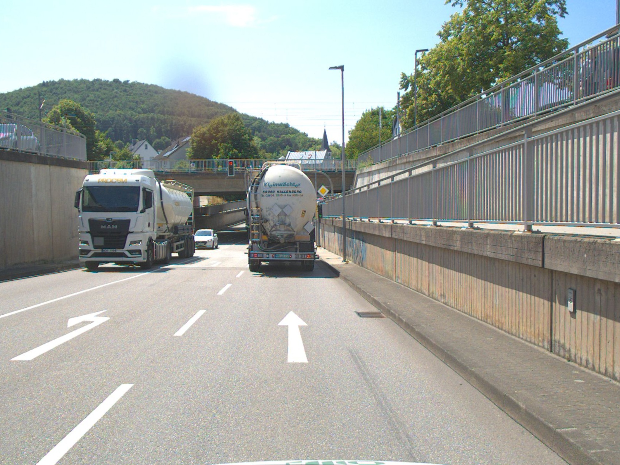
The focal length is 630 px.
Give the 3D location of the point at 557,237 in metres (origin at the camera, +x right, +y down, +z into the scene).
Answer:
(2.68, 0.05, 6.80)

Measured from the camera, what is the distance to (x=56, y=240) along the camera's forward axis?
26.3 m

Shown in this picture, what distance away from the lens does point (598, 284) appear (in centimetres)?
612

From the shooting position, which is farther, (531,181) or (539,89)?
(539,89)

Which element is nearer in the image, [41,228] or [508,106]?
[508,106]

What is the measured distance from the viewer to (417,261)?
14.2m

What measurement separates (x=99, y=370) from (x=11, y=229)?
17252 millimetres

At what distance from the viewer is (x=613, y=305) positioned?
231 inches

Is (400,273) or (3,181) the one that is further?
(3,181)

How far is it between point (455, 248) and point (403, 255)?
5.04 metres

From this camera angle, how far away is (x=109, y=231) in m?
23.9

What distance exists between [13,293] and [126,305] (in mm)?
4002

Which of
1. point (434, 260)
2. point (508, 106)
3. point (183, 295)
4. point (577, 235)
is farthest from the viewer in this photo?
point (508, 106)

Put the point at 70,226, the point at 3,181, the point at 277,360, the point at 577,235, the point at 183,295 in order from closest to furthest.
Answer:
1. the point at 577,235
2. the point at 277,360
3. the point at 183,295
4. the point at 3,181
5. the point at 70,226

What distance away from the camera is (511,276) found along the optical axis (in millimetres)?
8453

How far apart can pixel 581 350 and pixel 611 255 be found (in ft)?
4.13

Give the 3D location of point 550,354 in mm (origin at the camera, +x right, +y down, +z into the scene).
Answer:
(2676, 1298, 7022)

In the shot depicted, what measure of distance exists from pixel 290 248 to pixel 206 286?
5503mm

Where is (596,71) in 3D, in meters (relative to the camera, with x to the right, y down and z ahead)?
(6.10, -3.28, 13.40)

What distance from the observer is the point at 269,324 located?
10.3 metres

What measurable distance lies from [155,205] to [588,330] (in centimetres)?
2157

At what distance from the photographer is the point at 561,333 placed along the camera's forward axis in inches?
276

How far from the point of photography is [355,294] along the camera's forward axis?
15404 millimetres
